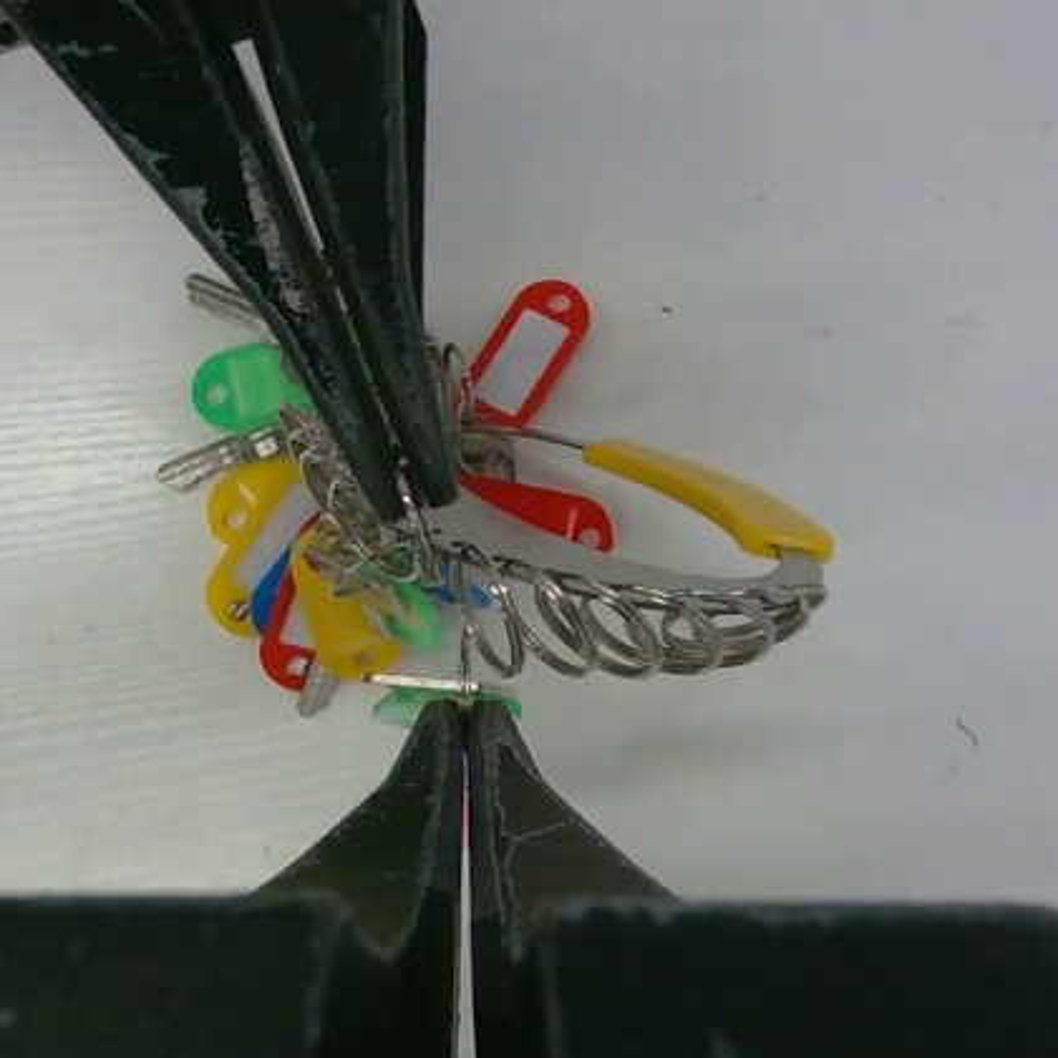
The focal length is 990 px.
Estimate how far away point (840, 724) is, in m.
0.28
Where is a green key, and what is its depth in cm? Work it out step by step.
Location: (243, 384)
Edge pixels: (231, 350), (261, 428)
Size in pixels = √((261 - 231)² + (428 - 350)²) = 84 px
Actual size ≈ 2.2 cm
Depth = focal length × actual size / size in pixels = 990 × 2.2 / 84 = 25.9 cm
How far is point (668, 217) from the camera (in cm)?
28.0
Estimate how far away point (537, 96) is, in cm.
27.7
